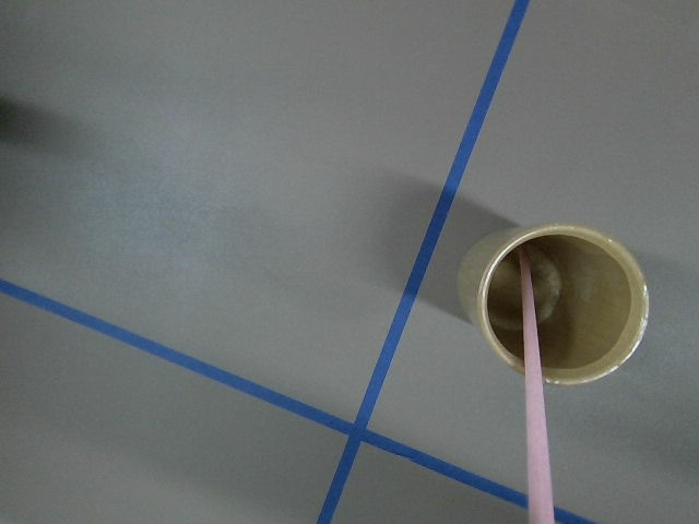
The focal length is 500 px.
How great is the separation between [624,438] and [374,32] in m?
0.354

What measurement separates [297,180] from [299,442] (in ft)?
0.669

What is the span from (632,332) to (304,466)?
10.26 inches

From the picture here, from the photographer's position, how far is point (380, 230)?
1.259 feet

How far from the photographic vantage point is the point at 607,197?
36.7cm

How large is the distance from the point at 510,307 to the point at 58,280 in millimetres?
358

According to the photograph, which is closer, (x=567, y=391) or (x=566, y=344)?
(x=566, y=344)

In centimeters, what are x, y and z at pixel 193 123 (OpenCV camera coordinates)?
(-12.3, -10.7, 39.7)

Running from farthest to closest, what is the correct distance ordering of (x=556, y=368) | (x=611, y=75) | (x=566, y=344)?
(x=611, y=75) > (x=566, y=344) > (x=556, y=368)

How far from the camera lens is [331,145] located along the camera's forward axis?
1.266ft

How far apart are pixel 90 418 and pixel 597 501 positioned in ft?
1.313

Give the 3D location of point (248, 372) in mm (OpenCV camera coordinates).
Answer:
(-80, 88, 397)

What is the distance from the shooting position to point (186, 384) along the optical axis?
40.2 cm

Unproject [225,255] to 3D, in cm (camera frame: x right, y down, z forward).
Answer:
(-9.8, -0.3, 39.6)

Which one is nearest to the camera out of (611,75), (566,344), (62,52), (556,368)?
(556,368)

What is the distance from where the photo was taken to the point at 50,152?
409mm

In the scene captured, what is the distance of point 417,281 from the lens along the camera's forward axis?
38.2cm

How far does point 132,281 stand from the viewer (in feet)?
1.326

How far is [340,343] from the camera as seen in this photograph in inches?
15.31

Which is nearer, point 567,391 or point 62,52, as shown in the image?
point 567,391

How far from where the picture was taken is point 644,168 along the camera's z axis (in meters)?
0.363

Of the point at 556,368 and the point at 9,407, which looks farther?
the point at 9,407

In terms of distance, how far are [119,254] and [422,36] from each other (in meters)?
0.290
